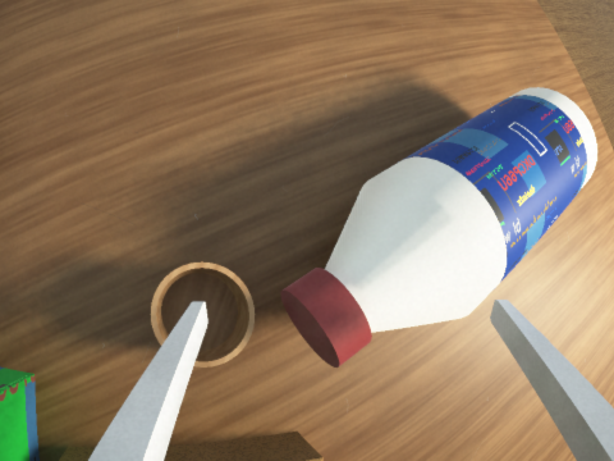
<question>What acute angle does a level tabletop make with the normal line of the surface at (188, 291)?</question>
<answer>~90 degrees</answer>
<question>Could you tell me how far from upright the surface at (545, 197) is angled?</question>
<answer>~72 degrees</answer>
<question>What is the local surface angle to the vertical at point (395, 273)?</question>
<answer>~60 degrees</answer>
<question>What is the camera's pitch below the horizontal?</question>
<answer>~69 degrees</answer>
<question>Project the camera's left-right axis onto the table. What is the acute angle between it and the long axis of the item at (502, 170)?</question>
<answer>~33 degrees</answer>
